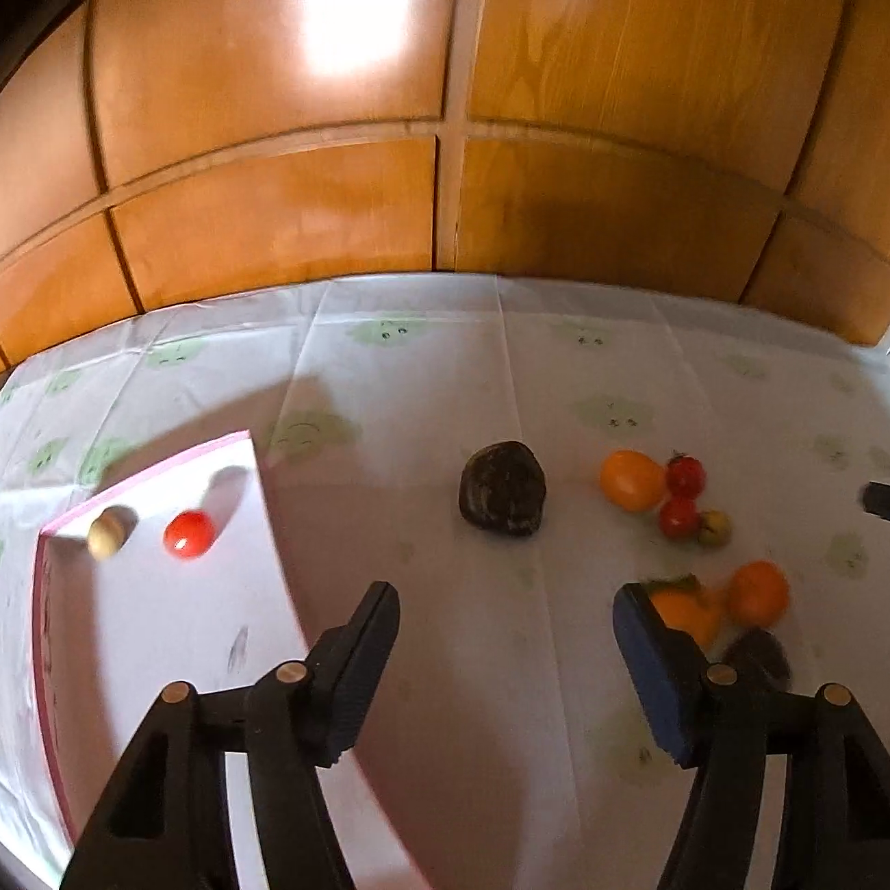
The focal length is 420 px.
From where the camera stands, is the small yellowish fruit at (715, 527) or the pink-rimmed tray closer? the pink-rimmed tray
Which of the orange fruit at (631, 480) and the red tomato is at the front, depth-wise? the red tomato
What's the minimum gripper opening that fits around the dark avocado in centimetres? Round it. 5 cm
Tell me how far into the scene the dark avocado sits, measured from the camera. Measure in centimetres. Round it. 22 cm
